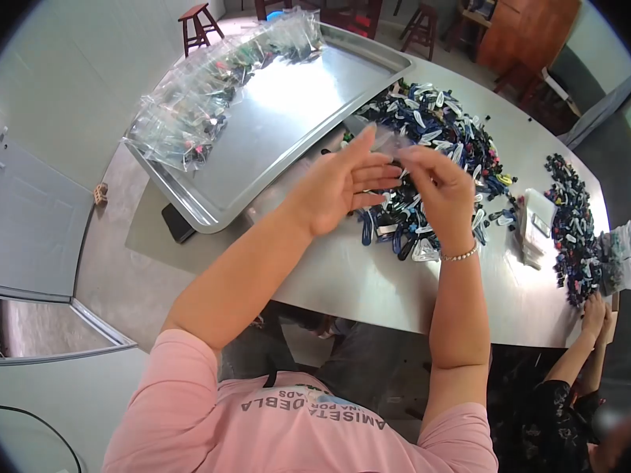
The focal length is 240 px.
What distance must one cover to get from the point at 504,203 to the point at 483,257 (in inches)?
5.86

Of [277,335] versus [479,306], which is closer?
[479,306]

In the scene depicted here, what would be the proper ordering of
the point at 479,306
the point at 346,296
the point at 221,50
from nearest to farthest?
the point at 479,306, the point at 346,296, the point at 221,50

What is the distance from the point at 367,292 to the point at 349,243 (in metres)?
0.080

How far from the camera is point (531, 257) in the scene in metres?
0.349

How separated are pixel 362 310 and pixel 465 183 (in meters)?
0.227

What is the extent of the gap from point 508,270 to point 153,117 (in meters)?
0.731

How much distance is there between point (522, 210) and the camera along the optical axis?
379 mm

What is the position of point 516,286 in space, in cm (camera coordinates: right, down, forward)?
(39.6, 9.1, 34.3)

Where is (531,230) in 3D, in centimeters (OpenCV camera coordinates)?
(43.7, -2.0, 34.4)

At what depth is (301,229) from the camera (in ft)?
0.847

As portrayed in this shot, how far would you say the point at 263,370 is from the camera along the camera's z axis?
1.489 feet

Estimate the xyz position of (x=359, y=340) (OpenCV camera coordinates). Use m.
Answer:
(0.099, 0.231, 0.497)

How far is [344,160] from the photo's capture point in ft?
0.745

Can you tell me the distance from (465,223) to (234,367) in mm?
526

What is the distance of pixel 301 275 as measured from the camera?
361 mm

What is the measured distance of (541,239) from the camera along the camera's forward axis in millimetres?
340

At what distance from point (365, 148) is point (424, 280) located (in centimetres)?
24.1

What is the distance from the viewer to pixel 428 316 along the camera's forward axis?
34.8cm

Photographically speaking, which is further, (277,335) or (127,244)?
(277,335)

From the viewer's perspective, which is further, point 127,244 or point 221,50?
point 221,50

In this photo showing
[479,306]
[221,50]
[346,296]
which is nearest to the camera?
[479,306]

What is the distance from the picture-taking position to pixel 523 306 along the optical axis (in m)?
0.337
